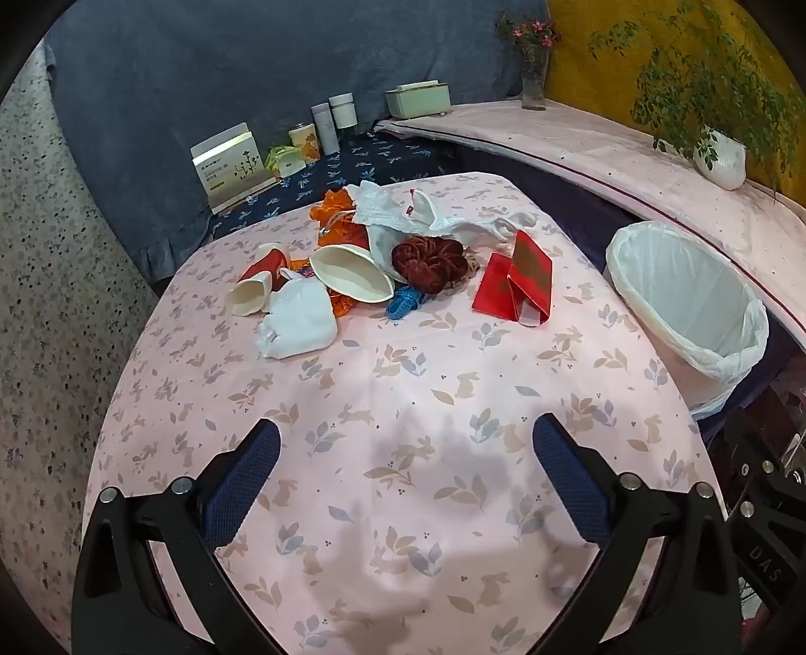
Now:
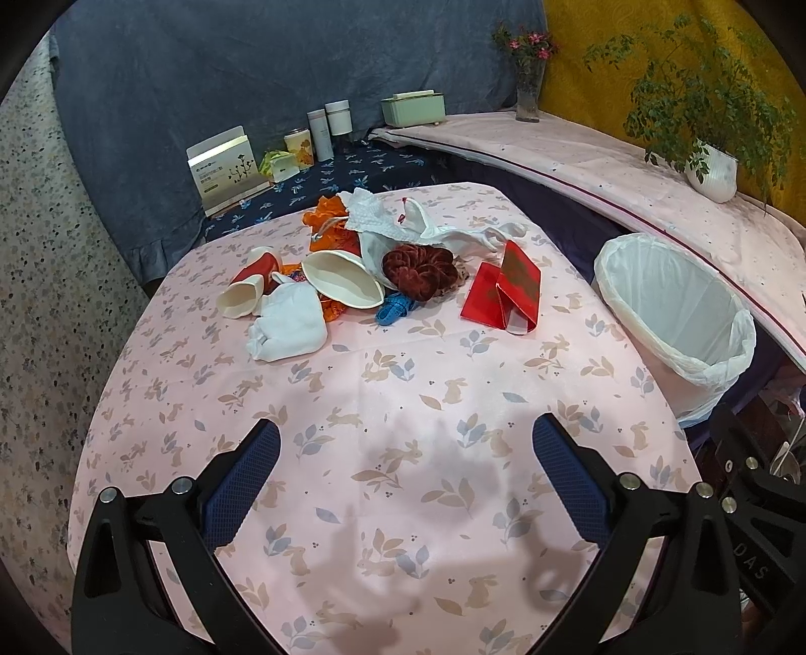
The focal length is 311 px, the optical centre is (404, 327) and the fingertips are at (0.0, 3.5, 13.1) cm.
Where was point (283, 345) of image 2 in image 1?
[292, 342]
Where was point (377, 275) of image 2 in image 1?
[386, 269]
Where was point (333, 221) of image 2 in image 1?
[340, 215]
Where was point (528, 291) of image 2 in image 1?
[539, 282]
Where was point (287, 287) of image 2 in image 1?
[296, 283]
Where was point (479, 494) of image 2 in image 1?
[492, 490]
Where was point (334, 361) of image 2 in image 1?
[344, 356]
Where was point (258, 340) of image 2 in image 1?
[268, 337]
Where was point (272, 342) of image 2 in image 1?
[282, 339]
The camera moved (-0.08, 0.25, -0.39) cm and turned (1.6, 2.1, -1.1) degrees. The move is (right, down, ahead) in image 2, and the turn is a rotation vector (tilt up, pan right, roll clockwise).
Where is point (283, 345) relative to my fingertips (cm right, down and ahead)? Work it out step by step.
In image 1: (292, 342)
Lens distortion: small
Corrected for the turn = (292, 342) rotated by (-1.6, -2.1, 1.1) degrees = (278, 349)
Parallax in x = 278 - 283 = -5 px, too small to triangulate
Depth ≈ 28.1 cm
Right of the camera ≈ -11.6 cm
Down from the camera ≈ 1.8 cm
From the fingertips = (right, down, depth) - fingertips = (-11.6, 1.8, 28.1) - (0.0, 3.5, 13.1) = (-11.6, -1.7, 15.0) cm
Would the fingertips close on that exact spot? no
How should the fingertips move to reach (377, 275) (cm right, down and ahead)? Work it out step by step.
In image 1: (386, 269)
Lens distortion: small
Corrected for the turn = (386, 269) rotated by (-1.6, -2.1, 1.1) degrees = (376, 277)
Parallax in y = 277 - 275 = 2 px, too small to triangulate
Depth ≈ 27.6 cm
Right of the camera = (x - centre x) × depth / focal length = (377 - 404) × 27.6 / 311 = -2.4 cm
Down from the camera = (y - centre y) × depth / focal length = (275 - 327) × 27.6 / 311 = -4.6 cm
From the fingertips = (right, down, depth) - fingertips = (-2.4, -4.6, 27.6) - (0.0, 3.5, 13.1) = (-2.4, -8.1, 14.5) cm
Would the fingertips close on that exact spot? no
